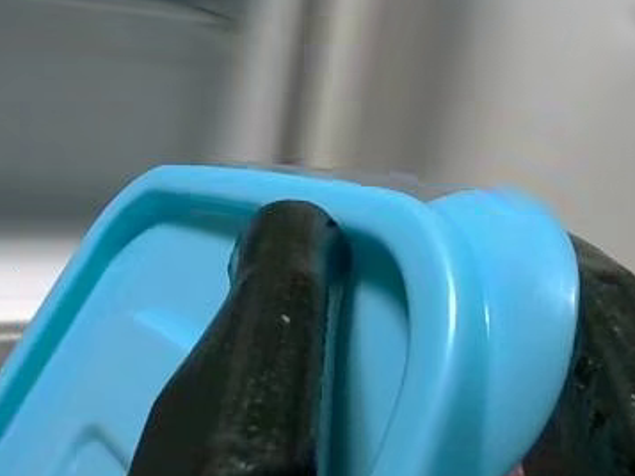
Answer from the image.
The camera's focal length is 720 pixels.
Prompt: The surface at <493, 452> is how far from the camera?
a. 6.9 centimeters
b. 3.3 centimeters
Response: a

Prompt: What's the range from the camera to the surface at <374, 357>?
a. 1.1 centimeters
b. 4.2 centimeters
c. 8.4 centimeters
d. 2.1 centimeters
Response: c

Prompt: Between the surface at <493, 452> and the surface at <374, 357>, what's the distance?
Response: 1.9 centimeters

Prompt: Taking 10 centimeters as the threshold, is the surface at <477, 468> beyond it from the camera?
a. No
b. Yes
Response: a

